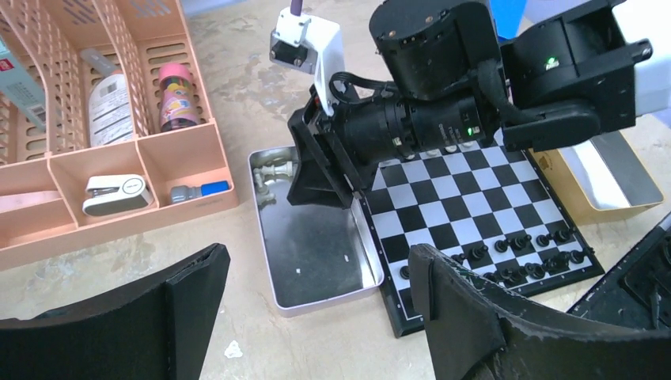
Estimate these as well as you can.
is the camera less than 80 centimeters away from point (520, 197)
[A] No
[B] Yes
[B]
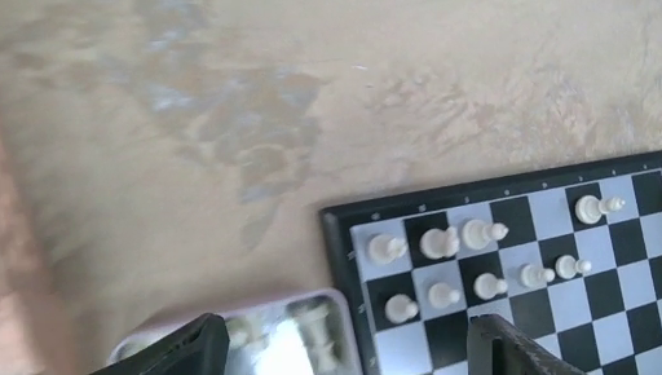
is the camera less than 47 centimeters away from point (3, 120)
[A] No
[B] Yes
[B]
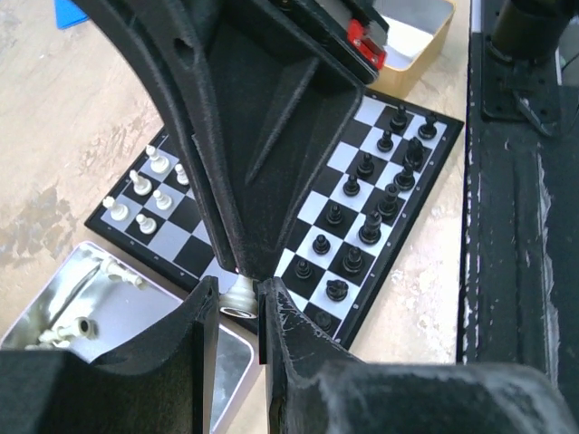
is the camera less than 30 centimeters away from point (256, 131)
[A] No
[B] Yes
[B]
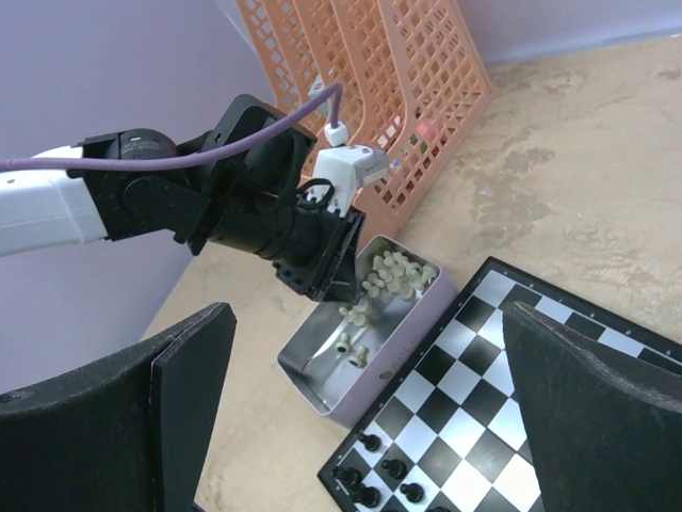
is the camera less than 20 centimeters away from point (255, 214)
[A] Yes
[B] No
[B]
